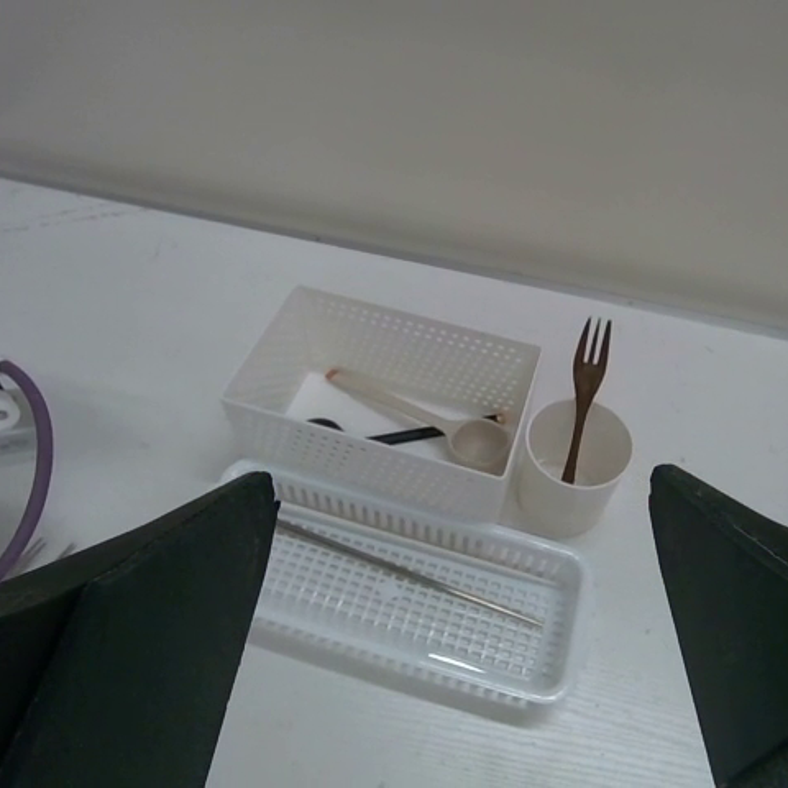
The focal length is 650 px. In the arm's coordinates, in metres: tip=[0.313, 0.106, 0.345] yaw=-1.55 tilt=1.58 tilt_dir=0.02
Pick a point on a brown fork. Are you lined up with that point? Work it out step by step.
Brown fork: pixel (588, 365)
Spot straight below the gripper: (443, 769)
Gap right in the picture ≈ 0.094 m
Gap up in the picture ≈ 0.235 m
Picture right, in the arm's axes = (cos(yaw), sin(yaw)) = (cos(-1.55), sin(-1.55)) = (0.021, -1.000)
Picture up, in the arm's axes = (-sin(yaw), cos(yaw)) = (1.000, 0.021)
Move = gap right × picture right + gap up × picture up = 0.094 × (0.021, -1.000) + 0.235 × (1.000, 0.021) = (0.237, -0.089) m
New position = tip + move = (0.313, 0.106) + (0.237, -0.089) = (0.550, 0.017) m
Distance to move = √(0.237² + (-0.089)²) = 0.253 m
Lined up (within 0.02 m)? 0.253 ≥ 0.02, so no
